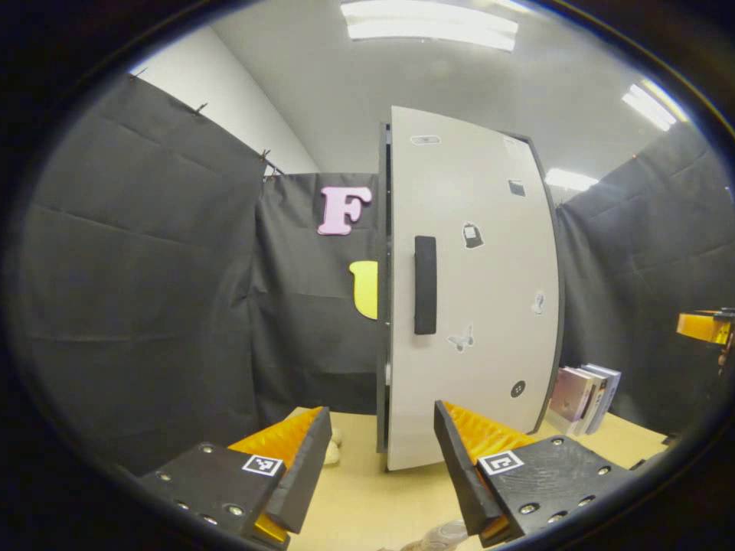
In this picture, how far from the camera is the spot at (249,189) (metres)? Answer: That's 1.169 metres.
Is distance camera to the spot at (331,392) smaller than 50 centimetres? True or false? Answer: false
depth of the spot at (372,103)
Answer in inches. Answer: Somewhere near 73.4 inches.
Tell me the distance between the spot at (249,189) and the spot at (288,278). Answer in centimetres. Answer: ~62.0 centimetres
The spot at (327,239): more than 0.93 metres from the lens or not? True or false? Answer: true
